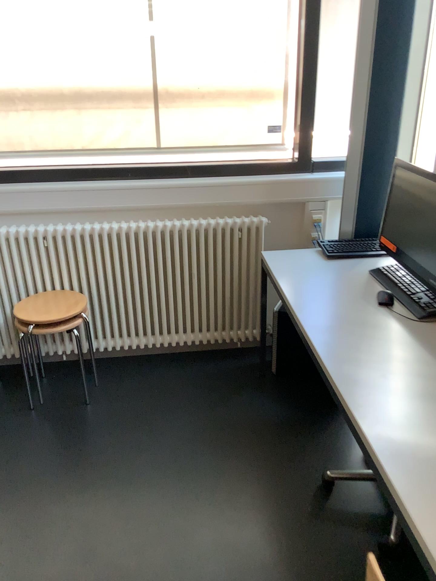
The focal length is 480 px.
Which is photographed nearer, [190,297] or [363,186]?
[363,186]

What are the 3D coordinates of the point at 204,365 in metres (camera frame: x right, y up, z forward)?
(-0.07, -0.47, 2.81)

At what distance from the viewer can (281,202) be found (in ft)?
8.58

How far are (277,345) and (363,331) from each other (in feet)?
3.35

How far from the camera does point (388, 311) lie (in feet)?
5.94

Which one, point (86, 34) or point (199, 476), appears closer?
point (199, 476)

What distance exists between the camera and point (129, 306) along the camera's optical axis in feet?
8.93

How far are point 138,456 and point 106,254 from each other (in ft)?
3.50

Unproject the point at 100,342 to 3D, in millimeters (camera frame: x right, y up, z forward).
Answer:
(-672, -336, 2771)

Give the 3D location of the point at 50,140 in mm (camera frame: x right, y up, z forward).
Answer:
(-901, 774, 2604)

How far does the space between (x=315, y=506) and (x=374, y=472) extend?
2.75 ft

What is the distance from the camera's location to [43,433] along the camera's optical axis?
228 cm

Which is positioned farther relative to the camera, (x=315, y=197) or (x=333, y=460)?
(x=315, y=197)

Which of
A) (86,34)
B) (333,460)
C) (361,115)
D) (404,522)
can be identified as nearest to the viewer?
(404,522)

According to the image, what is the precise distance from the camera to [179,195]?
253 centimetres

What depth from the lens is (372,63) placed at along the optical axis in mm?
2133

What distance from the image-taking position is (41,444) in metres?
2.20

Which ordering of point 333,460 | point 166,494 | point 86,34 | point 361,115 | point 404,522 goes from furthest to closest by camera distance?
point 86,34, point 361,115, point 333,460, point 166,494, point 404,522

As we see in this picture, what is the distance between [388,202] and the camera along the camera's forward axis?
2.03m

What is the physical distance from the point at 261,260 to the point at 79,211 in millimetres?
1007

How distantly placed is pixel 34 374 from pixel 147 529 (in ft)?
3.57

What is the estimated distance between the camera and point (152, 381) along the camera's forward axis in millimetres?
2670

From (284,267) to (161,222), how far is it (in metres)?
0.75
